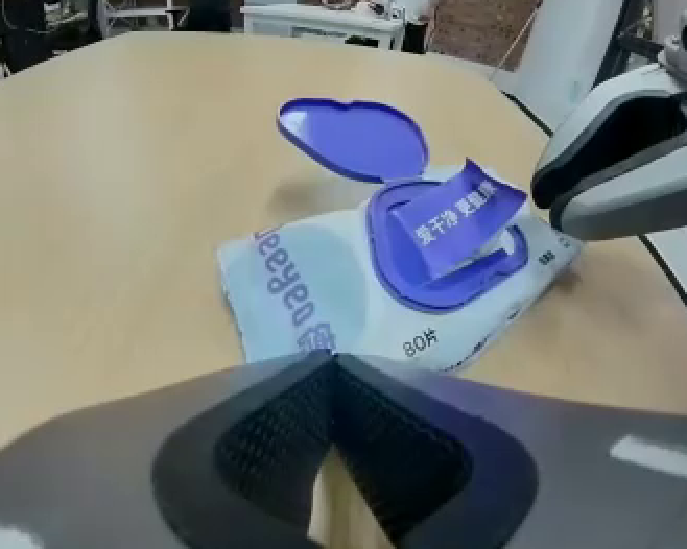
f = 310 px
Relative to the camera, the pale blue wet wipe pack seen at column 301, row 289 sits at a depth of 6 inches.
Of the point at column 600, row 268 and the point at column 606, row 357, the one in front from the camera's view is the point at column 606, row 357.
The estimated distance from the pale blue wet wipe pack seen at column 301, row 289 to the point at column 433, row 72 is 26 inches.
